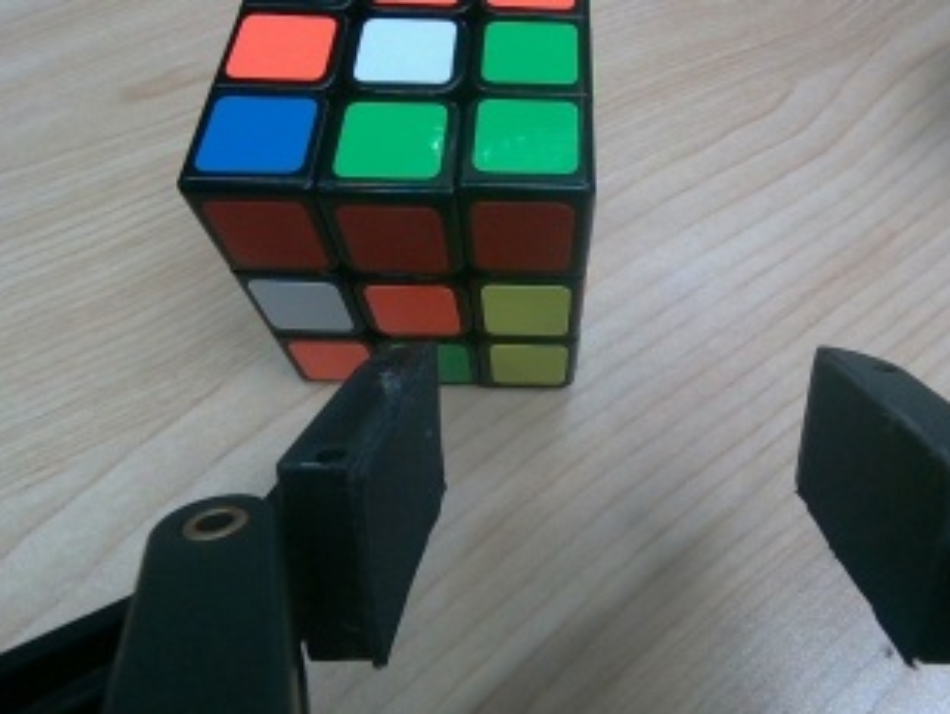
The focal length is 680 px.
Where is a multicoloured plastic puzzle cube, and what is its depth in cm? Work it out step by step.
Pixel: (386, 181)
Edges: (184, 194), (594, 194)
Size in the image = 594 - 184 = 410 px
Real size ≈ 5.4 cm
Distance from the camera = focal length · real size / size in the image = 680 · 5.4 / 410 = 9.0 cm
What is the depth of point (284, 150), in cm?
9.0
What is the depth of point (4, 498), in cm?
12.4
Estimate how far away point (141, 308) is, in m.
0.144
